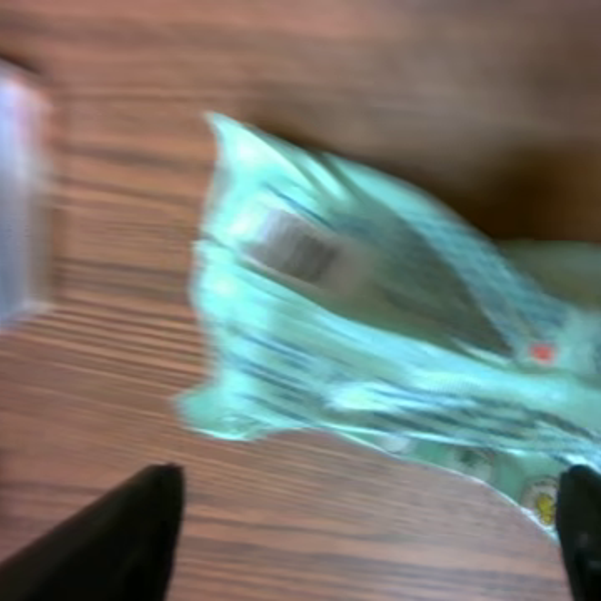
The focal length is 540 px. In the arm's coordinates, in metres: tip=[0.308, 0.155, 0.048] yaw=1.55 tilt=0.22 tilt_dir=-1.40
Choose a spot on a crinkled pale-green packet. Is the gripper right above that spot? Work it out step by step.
Crinkled pale-green packet: at (516, 359)
Spot straight below the gripper: (407, 365)
Error right in the image ≈ 0.025 m
Error up in the image ≈ 0.004 m
Image right, in the arm's axes = (cos(yaw), sin(yaw)) = (cos(1.55), sin(1.55)) = (0.021, 1.000)
Image up, in the arm's axes = (-sin(yaw), cos(yaw)) = (-1.000, 0.021)
Move = error right × image right + error up × image up = 0.025 × (0.021, 1.000) + 0.004 × (-1.000, 0.021) = (-0.003, 0.025) m
New position = tip + move = (0.308, 0.155) + (-0.003, 0.025) = (0.305, 0.180) m
Length of the move = √((-0.003)² + 0.025²) = 0.025 m
Lined up (within 0.02 m)? 0.025 ≥ 0.02, so no
